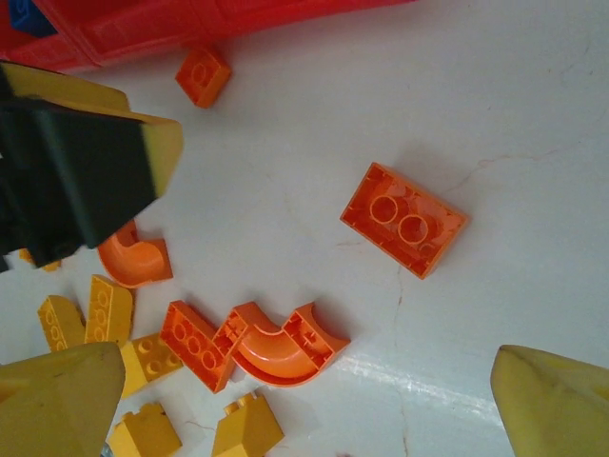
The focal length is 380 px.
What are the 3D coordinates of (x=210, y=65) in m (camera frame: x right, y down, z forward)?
(-0.060, -0.106, 0.241)

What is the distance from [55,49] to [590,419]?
367 millimetres

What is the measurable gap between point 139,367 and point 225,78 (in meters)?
0.204

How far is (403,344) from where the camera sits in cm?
18.9

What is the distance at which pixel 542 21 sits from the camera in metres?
0.153

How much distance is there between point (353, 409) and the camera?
0.205m

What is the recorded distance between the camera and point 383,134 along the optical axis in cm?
19.1

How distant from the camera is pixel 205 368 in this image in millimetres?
254

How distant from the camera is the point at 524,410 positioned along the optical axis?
0.081m

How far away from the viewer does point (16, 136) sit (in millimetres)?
126

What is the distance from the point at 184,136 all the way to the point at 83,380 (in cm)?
21.9

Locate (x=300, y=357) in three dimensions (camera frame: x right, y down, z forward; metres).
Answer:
(-0.001, 0.072, 0.209)

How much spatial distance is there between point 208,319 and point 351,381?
111mm

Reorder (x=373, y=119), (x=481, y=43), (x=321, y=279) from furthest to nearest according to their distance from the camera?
(x=321, y=279) → (x=373, y=119) → (x=481, y=43)

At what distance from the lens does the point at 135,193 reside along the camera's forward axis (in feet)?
0.533

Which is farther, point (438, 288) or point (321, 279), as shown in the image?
point (321, 279)

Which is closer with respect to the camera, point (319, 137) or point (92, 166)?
point (92, 166)
